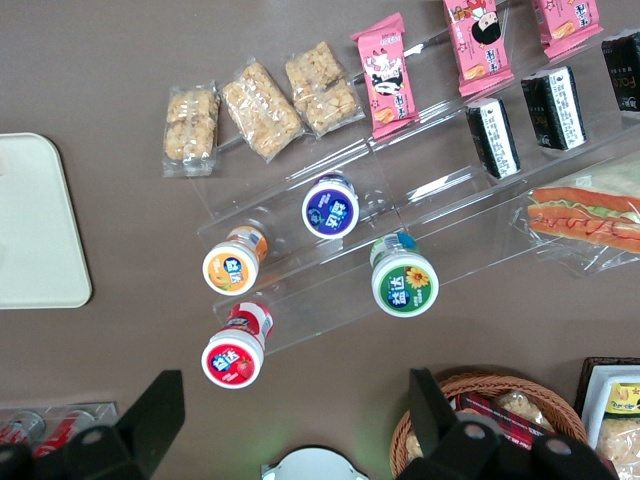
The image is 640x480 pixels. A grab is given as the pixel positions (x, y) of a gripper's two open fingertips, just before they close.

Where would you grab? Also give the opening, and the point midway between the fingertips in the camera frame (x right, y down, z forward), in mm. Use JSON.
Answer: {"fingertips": [[208, 240], [265, 282]], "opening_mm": 76, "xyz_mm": [-95, 23, 421]}

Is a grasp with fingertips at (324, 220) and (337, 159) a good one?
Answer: No

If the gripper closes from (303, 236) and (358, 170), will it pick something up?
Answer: Yes

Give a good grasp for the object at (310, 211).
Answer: [[295, 198], [366, 211]]

